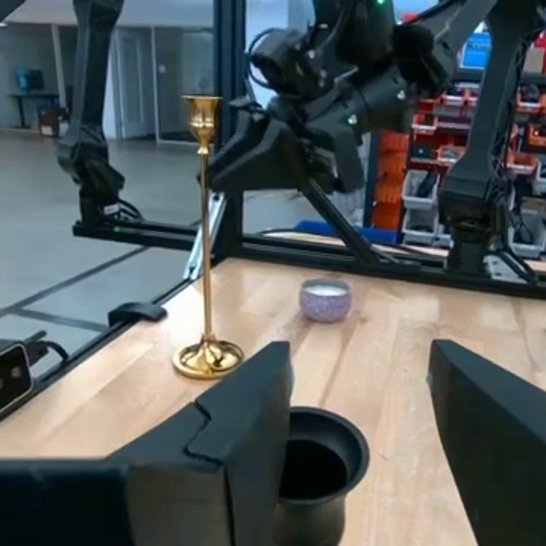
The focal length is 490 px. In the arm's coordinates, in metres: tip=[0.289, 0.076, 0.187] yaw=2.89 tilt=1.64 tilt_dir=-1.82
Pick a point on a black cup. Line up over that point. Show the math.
Black cup: at (328, 454)
Going straight down, the gripper lands at: (351, 449)
Gap right in the picture ~ -0.005 m
Gap up in the picture ~ 0.005 m
Picture right, in the arm's axes = (cos(yaw), sin(yaw)) = (cos(2.89), sin(2.89)) = (-0.969, 0.249)
Picture up, in the arm's axes = (-sin(yaw), cos(yaw)) = (-0.249, -0.969)
Move = gap right * picture right + gap up * picture up = -0.005 * (-0.969, 0.249) + 0.005 * (-0.249, -0.969) = (0.004, -0.006) m
Goal = tip + move = (0.289, 0.076) + (0.004, -0.006) = (0.293, 0.070) m
Distance to move = sqrt(0.004**2 + (-0.006)**2) = 0.007 m
Lined up to begin with (within 0.02 m)? 0.007 < 0.02, so yes
